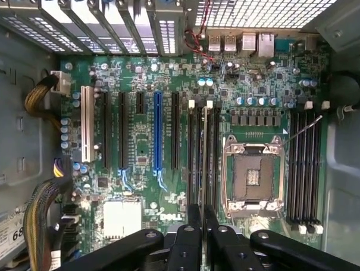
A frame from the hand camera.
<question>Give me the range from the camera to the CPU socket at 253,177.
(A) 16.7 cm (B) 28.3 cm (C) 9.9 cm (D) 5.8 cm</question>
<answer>(B) 28.3 cm</answer>
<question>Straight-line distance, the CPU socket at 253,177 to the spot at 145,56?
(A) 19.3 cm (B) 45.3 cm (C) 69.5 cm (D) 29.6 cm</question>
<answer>(A) 19.3 cm</answer>
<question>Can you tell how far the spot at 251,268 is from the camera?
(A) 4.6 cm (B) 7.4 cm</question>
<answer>(B) 7.4 cm</answer>
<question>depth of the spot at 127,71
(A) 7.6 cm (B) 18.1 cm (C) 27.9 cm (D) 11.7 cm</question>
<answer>(C) 27.9 cm</answer>
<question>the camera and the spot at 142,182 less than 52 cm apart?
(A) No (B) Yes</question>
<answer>(B) Yes</answer>
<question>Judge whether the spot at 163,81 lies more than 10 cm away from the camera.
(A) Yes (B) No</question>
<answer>(A) Yes</answer>
